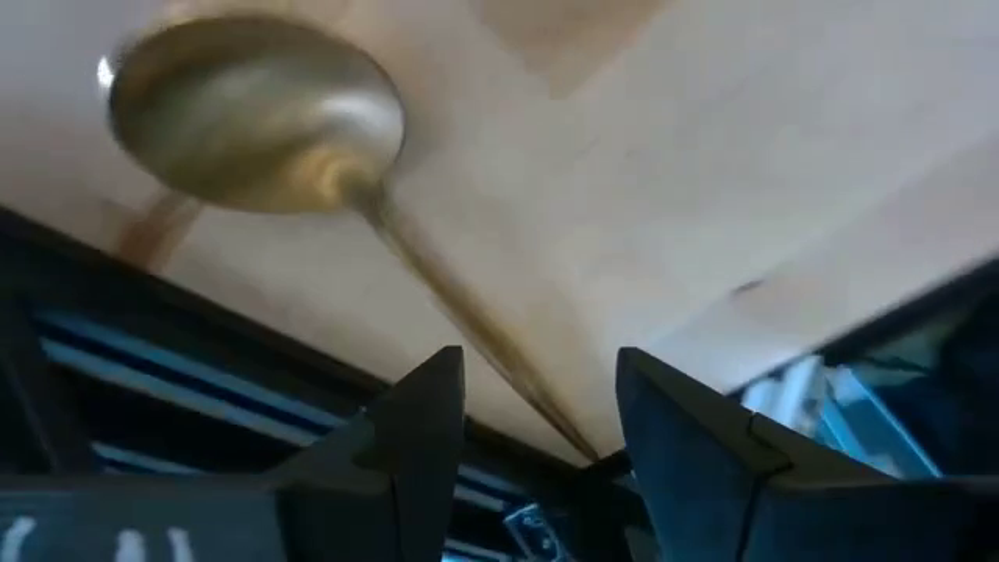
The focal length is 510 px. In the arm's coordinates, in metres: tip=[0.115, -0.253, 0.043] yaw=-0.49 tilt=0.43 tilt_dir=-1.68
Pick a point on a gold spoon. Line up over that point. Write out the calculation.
Gold spoon: at (258, 116)
Spot straight below the gripper: (511, 245)
Gap right in the image ≈ -0.057 m
Gap up in the image ≈ 0.042 m
Image right, in the arm's axes = (cos(yaw), sin(yaw)) = (cos(-0.49), sin(-0.49)) = (0.882, -0.471)
Image up, in the arm's axes = (-sin(yaw), cos(yaw)) = (0.471, 0.882)
Move = gap right × image right + gap up × image up = -0.057 × (0.882, -0.471) + 0.042 × (0.471, 0.882) = (-0.030, 0.064) m
Goal = tip + move = (0.115, -0.253) + (-0.030, 0.064) = (0.085, -0.189) m
Length of the move = √((-0.030)² + 0.064²) = 0.071 m
Lined up to begin with (within 0.02 m)? 0.071 ≥ 0.02, so no
